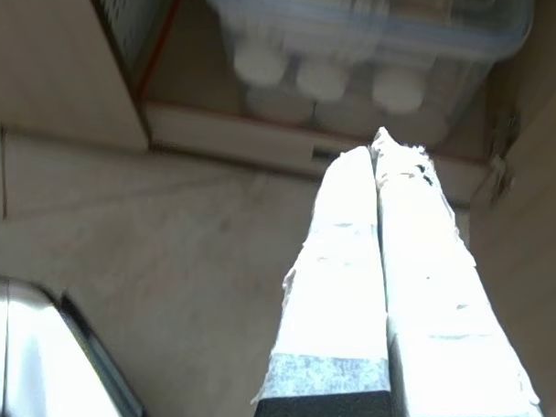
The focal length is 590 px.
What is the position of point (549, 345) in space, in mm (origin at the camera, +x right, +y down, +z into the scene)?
(223, 113, 468)

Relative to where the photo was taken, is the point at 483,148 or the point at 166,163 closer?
the point at 483,148

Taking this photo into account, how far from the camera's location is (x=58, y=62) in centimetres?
59.8

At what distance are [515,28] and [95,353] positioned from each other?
17.74 inches

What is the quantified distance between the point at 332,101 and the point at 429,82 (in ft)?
0.398

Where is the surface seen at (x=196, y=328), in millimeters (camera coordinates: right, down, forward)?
(-98, 145, 721)

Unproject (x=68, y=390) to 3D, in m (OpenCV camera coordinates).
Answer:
(-0.156, 0.137, 0.455)

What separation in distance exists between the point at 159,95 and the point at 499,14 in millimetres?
426

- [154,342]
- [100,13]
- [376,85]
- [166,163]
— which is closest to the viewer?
[100,13]

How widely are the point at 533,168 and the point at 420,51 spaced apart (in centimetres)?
15.4

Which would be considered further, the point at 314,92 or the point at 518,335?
the point at 314,92

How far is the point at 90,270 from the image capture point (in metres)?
0.751

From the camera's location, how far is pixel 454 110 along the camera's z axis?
633 mm

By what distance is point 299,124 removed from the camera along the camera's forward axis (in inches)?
27.95

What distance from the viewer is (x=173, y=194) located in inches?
31.09

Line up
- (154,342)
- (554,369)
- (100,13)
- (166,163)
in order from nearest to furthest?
1. (554,369)
2. (100,13)
3. (154,342)
4. (166,163)

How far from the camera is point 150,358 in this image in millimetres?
708

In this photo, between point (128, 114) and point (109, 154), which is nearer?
point (128, 114)

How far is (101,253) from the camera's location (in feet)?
2.488

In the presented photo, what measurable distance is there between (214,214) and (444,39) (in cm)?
39.0

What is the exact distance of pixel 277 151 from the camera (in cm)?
72.5

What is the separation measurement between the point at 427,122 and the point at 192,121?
0.278 m

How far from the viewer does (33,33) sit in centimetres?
56.0
